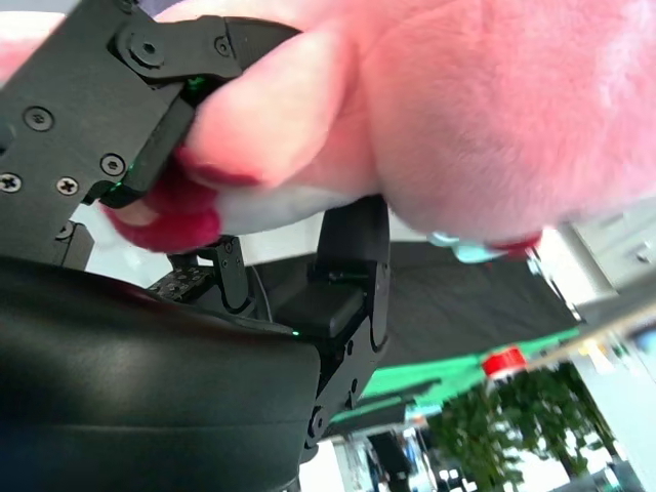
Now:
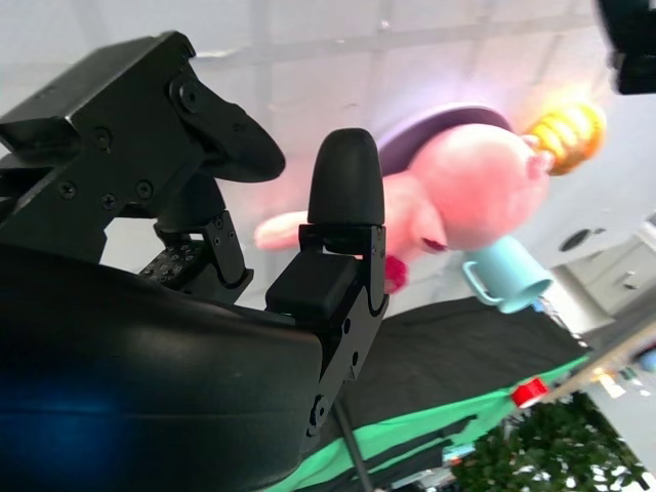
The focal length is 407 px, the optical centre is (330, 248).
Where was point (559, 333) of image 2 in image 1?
[552, 300]
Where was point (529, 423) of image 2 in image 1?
[511, 385]
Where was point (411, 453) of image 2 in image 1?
[367, 409]
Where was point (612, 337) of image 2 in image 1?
[609, 311]
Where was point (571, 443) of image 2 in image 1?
[549, 407]
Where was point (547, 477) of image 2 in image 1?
[520, 436]
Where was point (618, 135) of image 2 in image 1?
out of view
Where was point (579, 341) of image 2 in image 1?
[573, 312]
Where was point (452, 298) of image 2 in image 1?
[411, 240]
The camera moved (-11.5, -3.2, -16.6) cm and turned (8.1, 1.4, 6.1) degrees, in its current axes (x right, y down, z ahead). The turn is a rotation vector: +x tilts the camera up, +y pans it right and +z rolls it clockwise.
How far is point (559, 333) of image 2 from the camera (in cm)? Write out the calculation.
Same point in image 1: (552, 300)
Lens distortion: small
With the camera's turn undone = (552, 300) rotated by (-8.1, -1.4, -6.1) degrees = (552, 335)
Shift in x = 552 − 559 = -7 px, too small to triangulate
Depth ≈ 109.7 cm
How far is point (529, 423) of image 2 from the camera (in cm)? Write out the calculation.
Same point in image 1: (511, 385)
Lens distortion: small
With the camera's turn undone = (511, 385) rotated by (-8.1, -1.4, -6.1) degrees = (526, 430)
Shift in y = 430 − 423 = 7 px, too small to triangulate
Depth ≈ 381.0 cm
